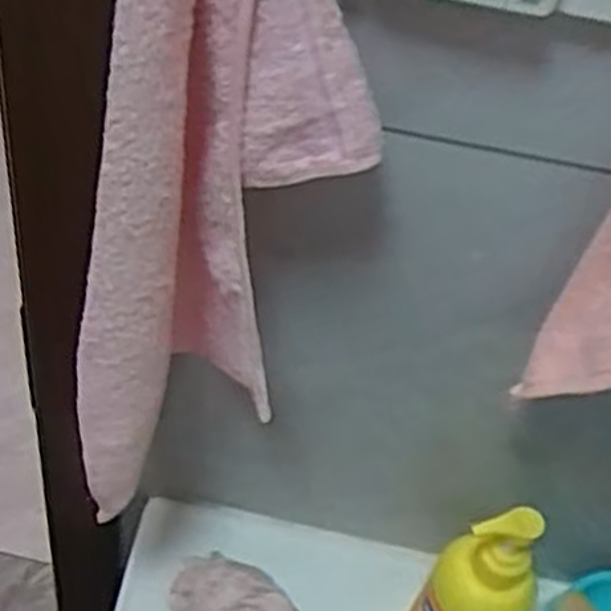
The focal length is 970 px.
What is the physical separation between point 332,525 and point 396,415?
155mm

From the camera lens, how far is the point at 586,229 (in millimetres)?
474

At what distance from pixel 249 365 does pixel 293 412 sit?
121mm

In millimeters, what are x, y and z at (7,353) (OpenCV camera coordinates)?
(-503, 81, 1605)

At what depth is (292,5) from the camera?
0.36 metres

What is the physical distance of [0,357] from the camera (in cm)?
160.8

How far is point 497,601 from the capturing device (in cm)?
60.4

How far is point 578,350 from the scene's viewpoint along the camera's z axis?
1.569ft

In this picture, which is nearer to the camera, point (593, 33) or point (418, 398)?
point (593, 33)

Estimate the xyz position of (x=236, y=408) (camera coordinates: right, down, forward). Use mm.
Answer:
(-45, 67, 632)

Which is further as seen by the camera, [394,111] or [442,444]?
[442,444]

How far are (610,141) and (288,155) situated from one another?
0.14 metres

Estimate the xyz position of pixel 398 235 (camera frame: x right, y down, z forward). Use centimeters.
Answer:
(4.6, -3.5, 49.3)

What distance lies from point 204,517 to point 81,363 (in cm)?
28.8

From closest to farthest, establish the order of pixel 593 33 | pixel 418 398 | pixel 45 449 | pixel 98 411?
pixel 593 33, pixel 98 411, pixel 418 398, pixel 45 449

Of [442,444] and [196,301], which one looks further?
[442,444]

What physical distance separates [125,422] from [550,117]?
0.812 feet

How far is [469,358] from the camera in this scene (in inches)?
21.67

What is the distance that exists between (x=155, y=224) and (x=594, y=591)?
1.466 feet

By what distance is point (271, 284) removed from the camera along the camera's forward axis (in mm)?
532

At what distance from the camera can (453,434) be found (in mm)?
618

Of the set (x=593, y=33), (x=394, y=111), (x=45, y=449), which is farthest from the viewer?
(x=45, y=449)

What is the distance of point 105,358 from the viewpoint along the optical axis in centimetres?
45.6
